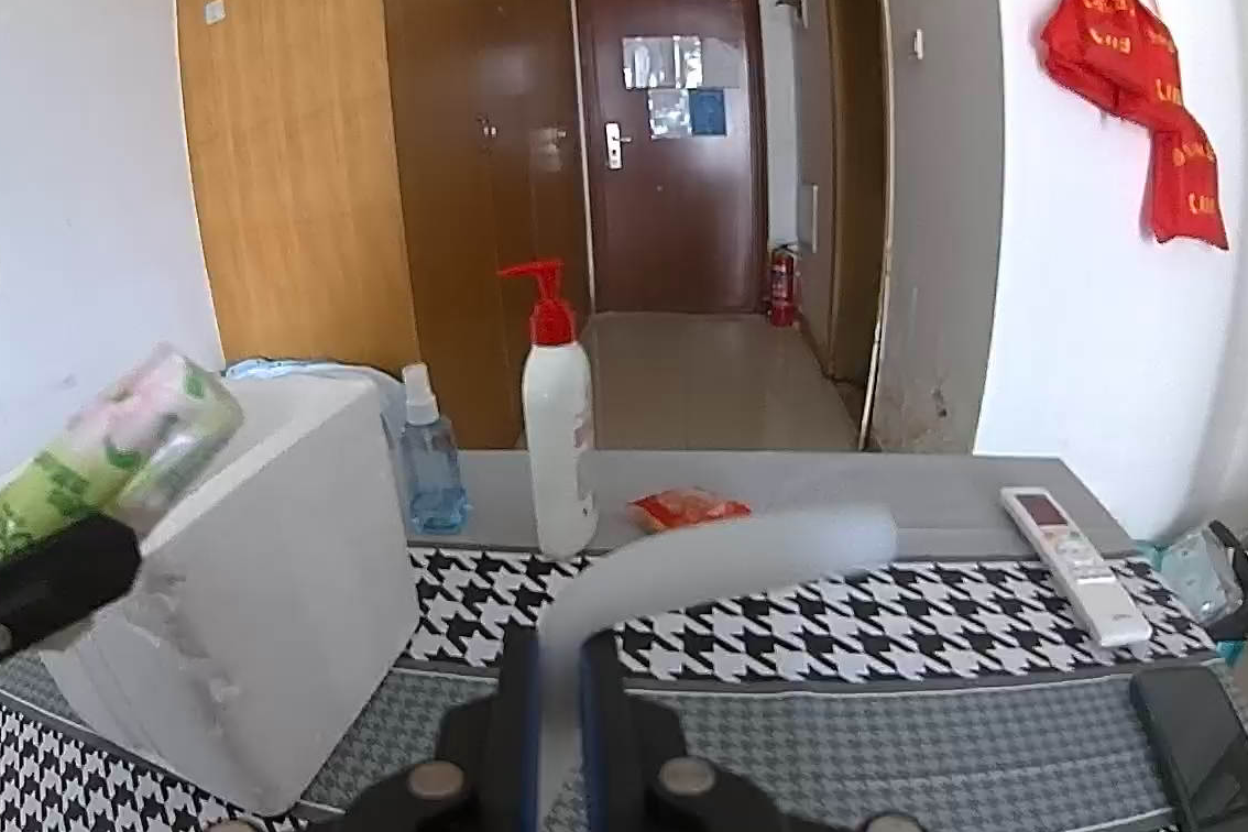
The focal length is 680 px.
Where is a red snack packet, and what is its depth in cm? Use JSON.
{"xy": [680, 506], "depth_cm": 47.4}
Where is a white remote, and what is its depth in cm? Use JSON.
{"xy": [1084, 577], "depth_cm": 34.7}
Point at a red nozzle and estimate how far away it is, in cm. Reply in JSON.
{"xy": [553, 318], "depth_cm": 41.5}
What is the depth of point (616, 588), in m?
0.13
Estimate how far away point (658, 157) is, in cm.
347.8
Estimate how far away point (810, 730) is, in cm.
30.9
